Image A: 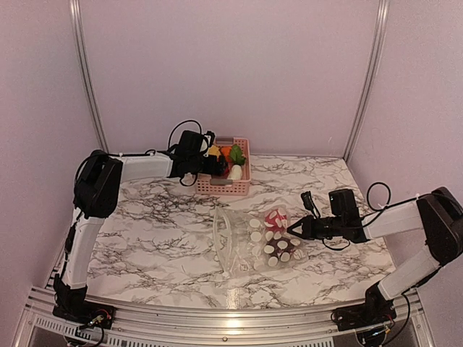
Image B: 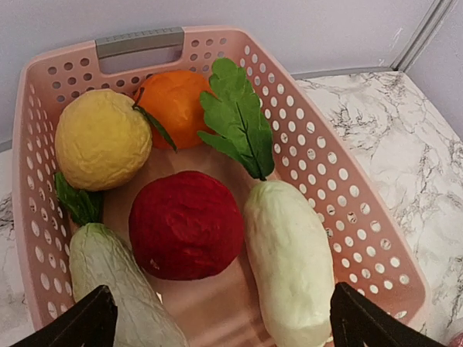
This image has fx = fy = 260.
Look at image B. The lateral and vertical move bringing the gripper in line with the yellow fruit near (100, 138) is 8.0 centimeters left and 3.7 centimeters up.
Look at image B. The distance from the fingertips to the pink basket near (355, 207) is 12.7 centimeters.
